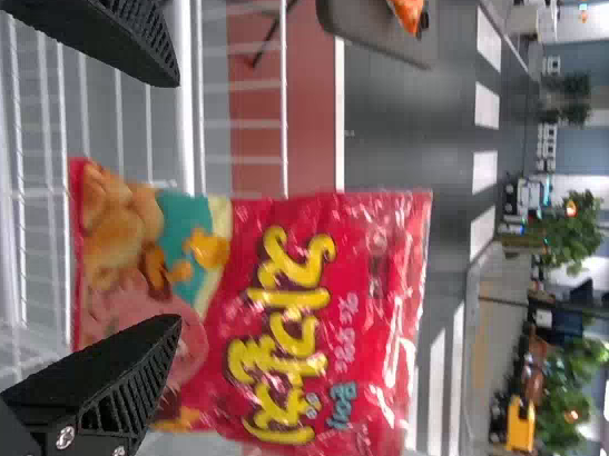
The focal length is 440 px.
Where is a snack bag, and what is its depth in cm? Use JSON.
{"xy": [295, 295], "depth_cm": 24.4}
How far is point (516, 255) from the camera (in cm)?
665.8
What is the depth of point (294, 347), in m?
0.243
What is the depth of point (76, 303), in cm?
25.8
